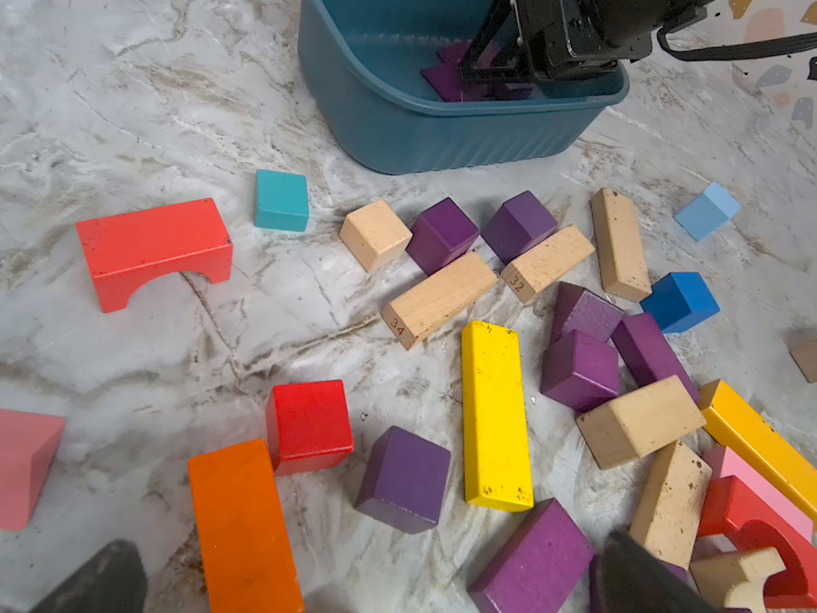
Operator: how far left-right is the plain blocks at (437, 297) relative to the hand
[inches] Reply in plain English.
Robot: 1.4 inches to the right, roughly.
Operator: In the approach direction, what's the distance between the fingertips and the plain blocks at (437, 297), in inches? Reply in plain English.
Robot: Approx. 6.3 inches.
